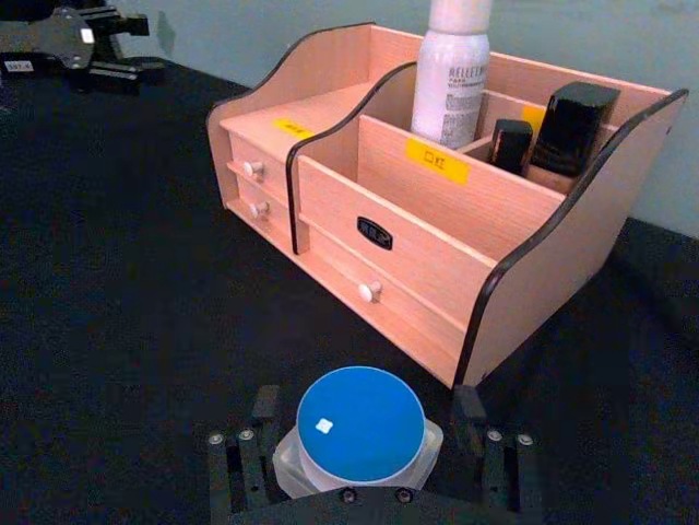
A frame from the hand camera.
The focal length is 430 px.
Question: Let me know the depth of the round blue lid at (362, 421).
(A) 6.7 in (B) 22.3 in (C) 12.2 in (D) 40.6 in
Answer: (A)

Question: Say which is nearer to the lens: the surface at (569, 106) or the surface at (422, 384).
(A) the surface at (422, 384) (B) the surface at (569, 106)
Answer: (B)

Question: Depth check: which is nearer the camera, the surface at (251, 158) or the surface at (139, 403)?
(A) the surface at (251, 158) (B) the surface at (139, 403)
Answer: (B)

